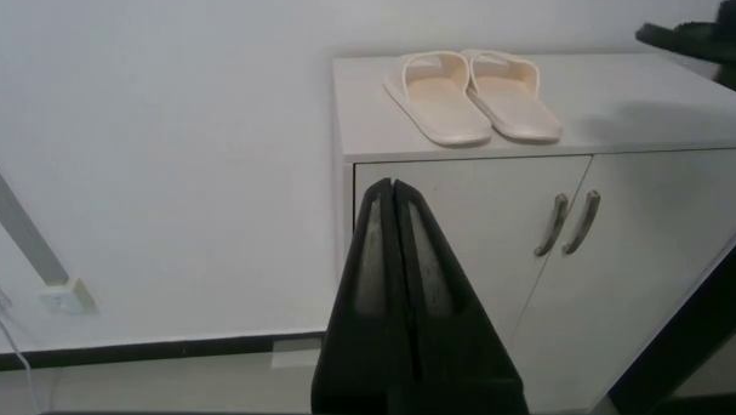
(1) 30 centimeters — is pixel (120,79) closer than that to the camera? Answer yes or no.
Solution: no
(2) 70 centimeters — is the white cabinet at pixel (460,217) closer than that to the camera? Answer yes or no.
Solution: yes
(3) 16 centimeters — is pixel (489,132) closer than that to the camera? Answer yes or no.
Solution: no
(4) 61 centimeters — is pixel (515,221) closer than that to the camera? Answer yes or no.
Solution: yes
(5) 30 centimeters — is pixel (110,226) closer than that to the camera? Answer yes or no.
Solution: no
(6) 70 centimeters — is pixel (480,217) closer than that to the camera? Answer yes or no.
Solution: yes
